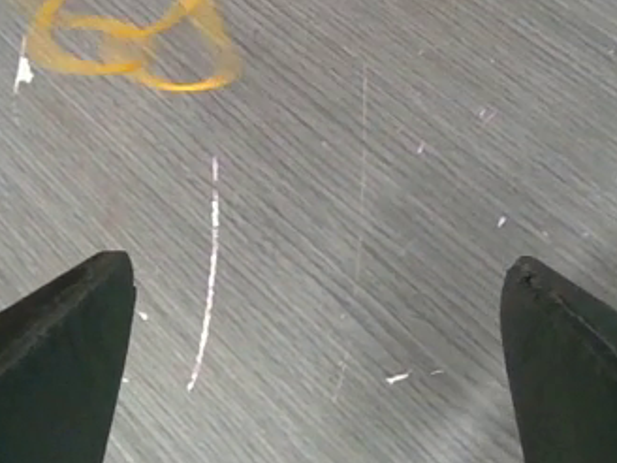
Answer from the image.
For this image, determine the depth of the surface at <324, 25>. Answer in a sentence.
It's roughly 27.6 centimetres from the lens.
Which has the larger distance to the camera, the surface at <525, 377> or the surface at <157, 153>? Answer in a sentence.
The more distant is the surface at <157, 153>.
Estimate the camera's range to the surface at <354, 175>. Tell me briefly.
Roughly 26.6 centimetres from the viewpoint.
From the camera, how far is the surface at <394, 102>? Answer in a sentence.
I'd estimate 26.4 centimetres.
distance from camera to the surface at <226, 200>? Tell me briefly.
Approximately 28.3 centimetres.
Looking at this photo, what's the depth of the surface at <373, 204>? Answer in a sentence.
I'd estimate 26.3 centimetres.
